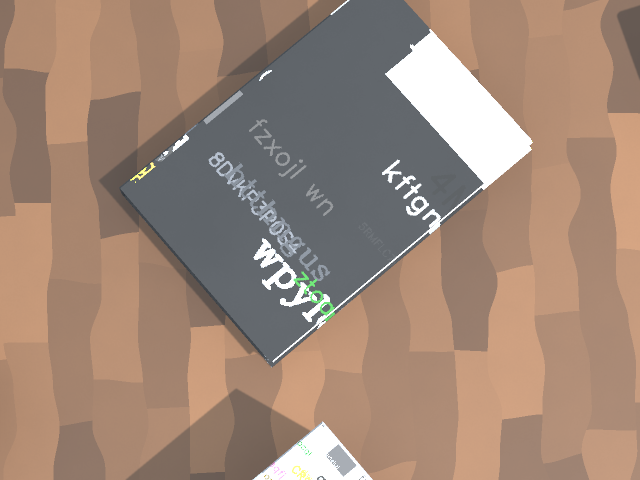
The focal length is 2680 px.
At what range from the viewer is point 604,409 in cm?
132.6

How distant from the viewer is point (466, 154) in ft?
4.414

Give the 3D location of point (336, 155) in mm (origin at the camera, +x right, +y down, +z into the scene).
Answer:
(8, -42, 1348)

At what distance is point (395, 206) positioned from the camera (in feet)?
4.397

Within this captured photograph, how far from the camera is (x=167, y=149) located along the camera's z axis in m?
1.353

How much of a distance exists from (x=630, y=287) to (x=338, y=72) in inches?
7.19

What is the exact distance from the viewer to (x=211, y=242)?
133.9 centimetres

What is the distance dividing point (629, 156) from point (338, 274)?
0.161 meters

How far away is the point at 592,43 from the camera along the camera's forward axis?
54.01 inches

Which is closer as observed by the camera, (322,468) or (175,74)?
(322,468)

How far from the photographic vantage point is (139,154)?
4.481 feet

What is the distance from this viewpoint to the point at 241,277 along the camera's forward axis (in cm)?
133.4

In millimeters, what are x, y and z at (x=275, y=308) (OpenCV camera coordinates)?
(-22, 34, 1330)

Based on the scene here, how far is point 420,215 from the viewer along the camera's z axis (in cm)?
133.9

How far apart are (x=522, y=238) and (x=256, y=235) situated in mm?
134

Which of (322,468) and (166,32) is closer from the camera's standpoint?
(322,468)

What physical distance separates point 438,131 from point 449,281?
0.248 feet

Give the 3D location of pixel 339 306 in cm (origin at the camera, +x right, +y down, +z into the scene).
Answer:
(1.0, 3.3, 134.2)

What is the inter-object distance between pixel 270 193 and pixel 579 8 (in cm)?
18.8

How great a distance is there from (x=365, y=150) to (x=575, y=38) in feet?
0.411
